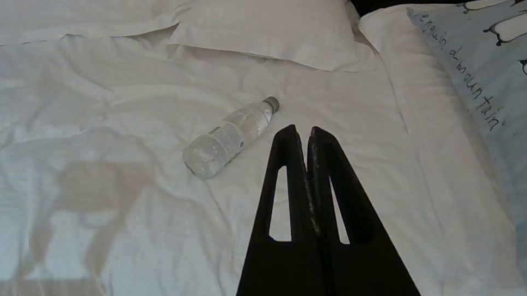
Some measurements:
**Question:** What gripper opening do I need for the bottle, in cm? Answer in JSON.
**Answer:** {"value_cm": 6.0}

